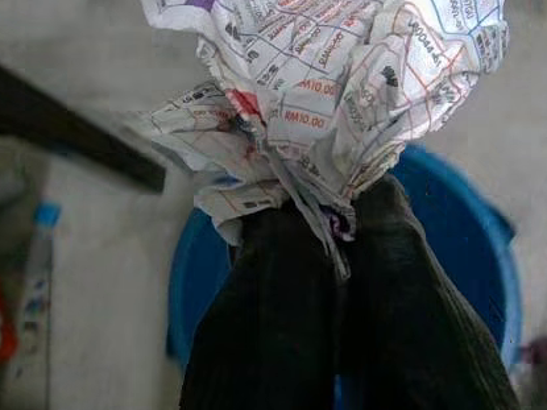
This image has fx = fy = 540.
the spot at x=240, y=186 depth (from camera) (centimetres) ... 9
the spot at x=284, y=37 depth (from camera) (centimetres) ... 9
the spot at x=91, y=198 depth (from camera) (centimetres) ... 72
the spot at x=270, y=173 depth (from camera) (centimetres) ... 9
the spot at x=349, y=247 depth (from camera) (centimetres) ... 7
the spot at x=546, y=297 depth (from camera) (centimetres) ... 62
